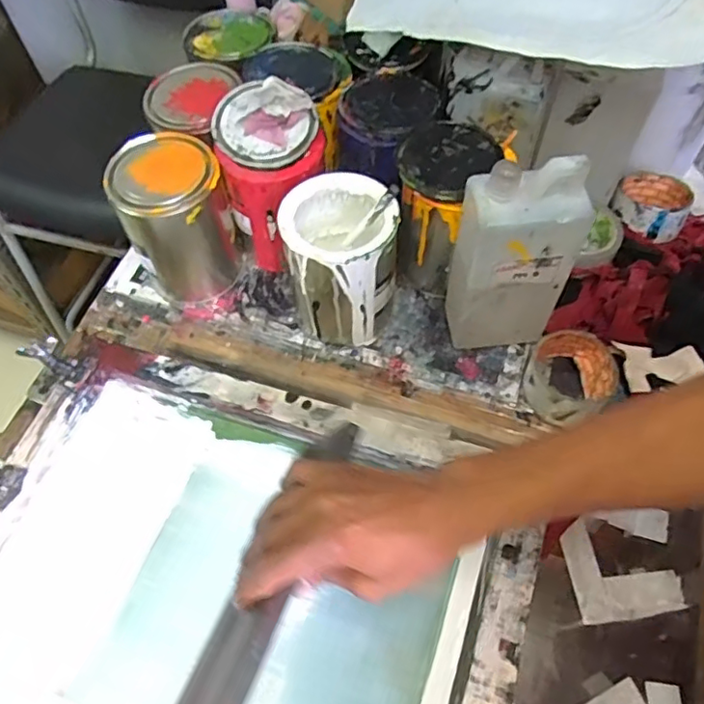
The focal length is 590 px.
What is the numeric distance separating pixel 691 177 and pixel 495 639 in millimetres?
633

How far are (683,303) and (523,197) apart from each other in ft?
0.834

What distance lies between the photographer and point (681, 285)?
0.609 m

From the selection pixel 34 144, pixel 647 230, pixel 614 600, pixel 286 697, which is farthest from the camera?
pixel 34 144

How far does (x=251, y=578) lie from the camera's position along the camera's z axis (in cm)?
36.9

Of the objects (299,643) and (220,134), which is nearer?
(299,643)

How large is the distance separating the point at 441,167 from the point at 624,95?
0.190 meters

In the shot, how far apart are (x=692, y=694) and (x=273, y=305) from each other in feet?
1.690

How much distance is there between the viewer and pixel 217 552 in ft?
1.688

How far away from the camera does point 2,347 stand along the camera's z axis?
148.3 centimetres

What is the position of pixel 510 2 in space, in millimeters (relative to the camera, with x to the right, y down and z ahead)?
(150, -330, 560)

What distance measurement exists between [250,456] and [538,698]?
312 millimetres

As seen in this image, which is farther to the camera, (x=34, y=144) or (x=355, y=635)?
(x=34, y=144)

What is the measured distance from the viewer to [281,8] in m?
0.743

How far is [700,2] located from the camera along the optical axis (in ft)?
1.753

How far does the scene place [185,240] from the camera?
60.8cm

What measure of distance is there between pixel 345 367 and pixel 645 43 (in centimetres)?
39.5

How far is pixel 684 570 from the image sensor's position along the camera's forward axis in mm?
492

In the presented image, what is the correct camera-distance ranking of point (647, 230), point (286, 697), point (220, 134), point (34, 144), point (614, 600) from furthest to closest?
point (34, 144) → point (647, 230) → point (220, 134) → point (614, 600) → point (286, 697)

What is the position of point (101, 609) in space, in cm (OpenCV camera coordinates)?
(-20.9, 21.6, 49.6)

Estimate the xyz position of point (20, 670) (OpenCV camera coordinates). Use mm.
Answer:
(-265, 255, 475)

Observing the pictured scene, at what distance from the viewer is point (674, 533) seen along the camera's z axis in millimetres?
500

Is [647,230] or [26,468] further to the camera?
[647,230]
